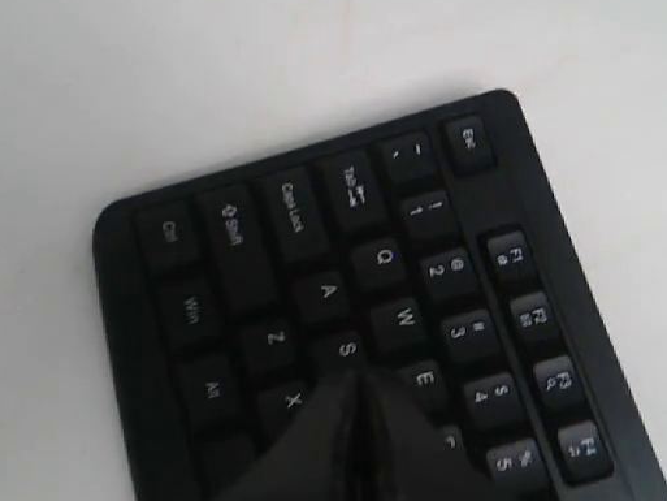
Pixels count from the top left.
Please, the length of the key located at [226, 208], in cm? 3.8
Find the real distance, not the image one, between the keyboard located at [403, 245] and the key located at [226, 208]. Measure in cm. 5.4
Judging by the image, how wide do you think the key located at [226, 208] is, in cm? 1.5
